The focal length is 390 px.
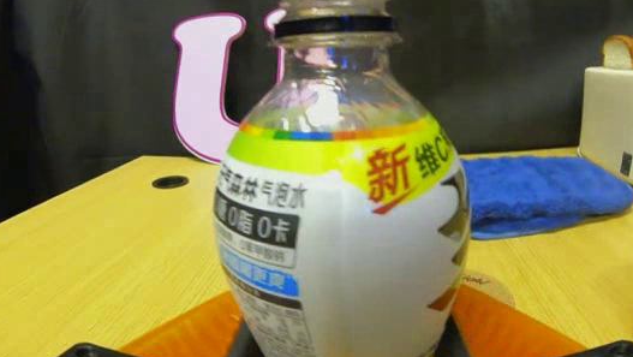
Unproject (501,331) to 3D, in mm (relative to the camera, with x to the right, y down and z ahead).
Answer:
(53, 55, 99)

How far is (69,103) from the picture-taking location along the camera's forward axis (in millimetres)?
755

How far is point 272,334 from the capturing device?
3.70 inches

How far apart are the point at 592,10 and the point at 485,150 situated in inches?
15.09

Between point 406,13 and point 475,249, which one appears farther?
point 406,13

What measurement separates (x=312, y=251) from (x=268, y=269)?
12 millimetres

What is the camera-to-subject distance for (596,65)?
0.559 meters

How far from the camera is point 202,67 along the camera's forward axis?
72.8 centimetres

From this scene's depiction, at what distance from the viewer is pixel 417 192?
0.074 meters

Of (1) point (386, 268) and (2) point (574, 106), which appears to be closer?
(1) point (386, 268)

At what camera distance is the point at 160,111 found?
77.9cm

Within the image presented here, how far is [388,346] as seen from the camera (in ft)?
0.290

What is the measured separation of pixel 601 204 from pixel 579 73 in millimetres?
394

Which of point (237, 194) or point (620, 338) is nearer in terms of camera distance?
point (237, 194)

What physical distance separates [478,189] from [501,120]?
0.339 meters

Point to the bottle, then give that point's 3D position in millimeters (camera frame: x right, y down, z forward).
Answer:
[342,234], at (5, 12, 71)

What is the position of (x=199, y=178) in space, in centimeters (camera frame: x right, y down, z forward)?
(-19.2, 0.5, 61.6)

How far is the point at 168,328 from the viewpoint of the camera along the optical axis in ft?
0.356

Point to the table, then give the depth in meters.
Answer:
(90,259), 0.335 meters
